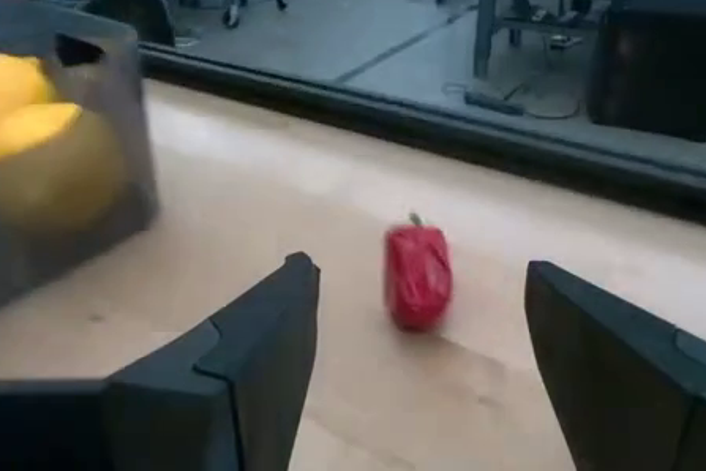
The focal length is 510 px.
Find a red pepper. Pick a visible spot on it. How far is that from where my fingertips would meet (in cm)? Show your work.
Where the fingertips would meet: pixel (430, 276), depth ~ 10.9 cm
Red pepper: pixel (417, 266), depth ~ 17.9 cm
Forward = object depth - fingertip depth = 17.9 - 10.9 = 7.0 cm
Right of the fingertips ~ 0.2 cm
Down from the fingertips ~ 0.8 cm
Total distance = sqrt(forward**2 + right**2 + down**2) = sqrt(7.0**2 + 0.2**2 + 0.8**2) = 7.0 cm
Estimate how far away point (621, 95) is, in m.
2.347
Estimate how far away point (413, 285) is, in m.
0.174
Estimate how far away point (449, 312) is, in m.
0.187
